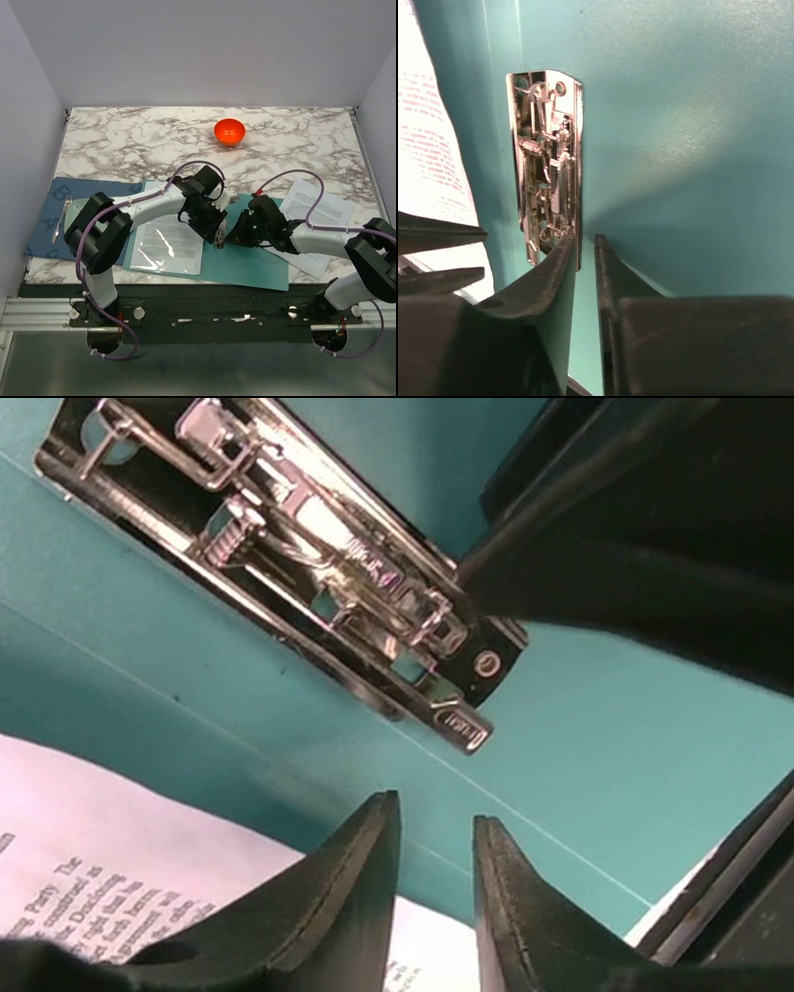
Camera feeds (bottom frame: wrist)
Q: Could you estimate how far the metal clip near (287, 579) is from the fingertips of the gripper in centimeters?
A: 5.4
